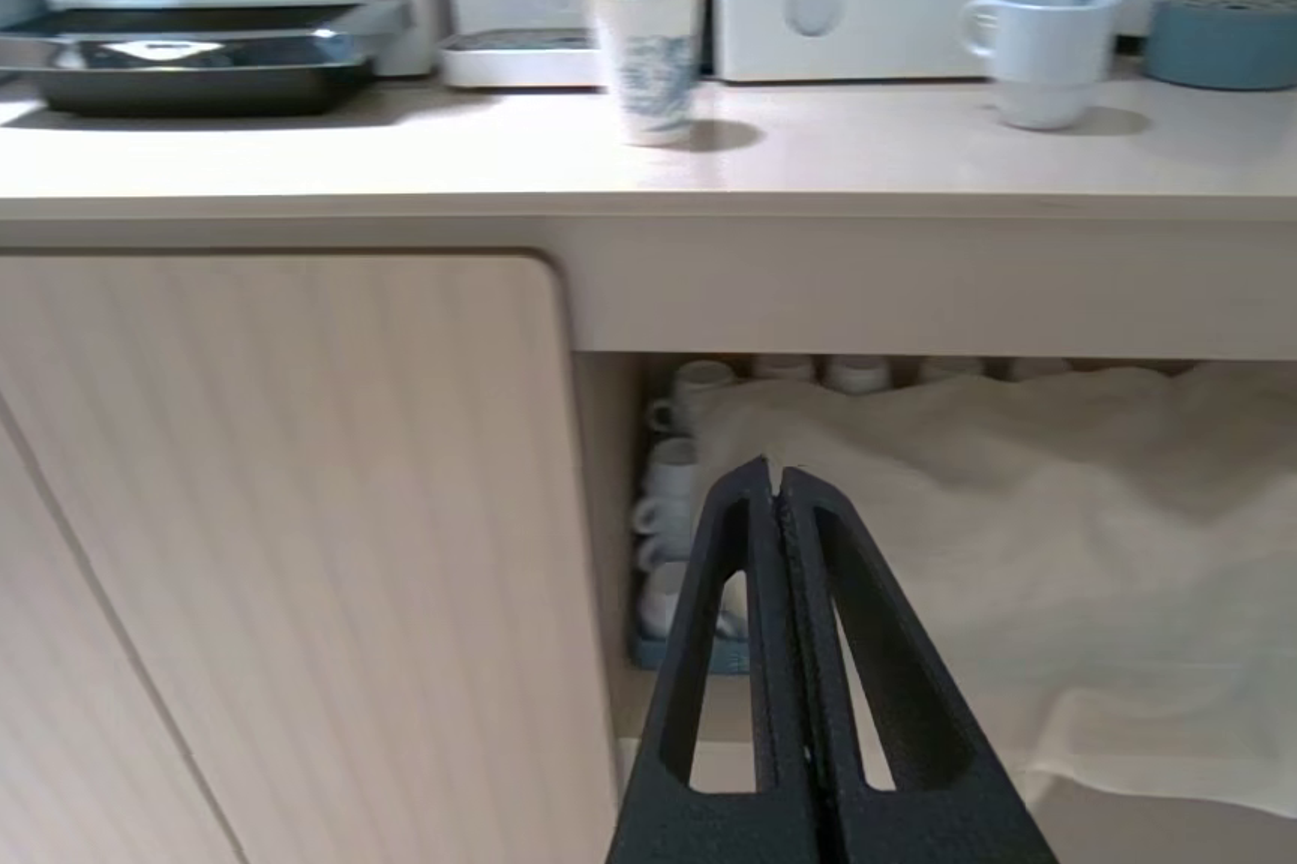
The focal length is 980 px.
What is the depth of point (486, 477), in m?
0.691
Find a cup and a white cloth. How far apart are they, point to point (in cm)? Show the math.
Cup: at (652, 111), depth ≈ 62.0 cm
White cloth: at (1206, 554), depth ≈ 81.4 cm
Difference in the image plane ≈ 53.9 cm
Depth difference = 81.4 − 62.0 = 19.4 cm
Total distance = √(difference in the image plane² + depth difference²) = √(53.9² + 19.4²) = 57.3 cm
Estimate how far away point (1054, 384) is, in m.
0.905
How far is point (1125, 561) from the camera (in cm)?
82.5
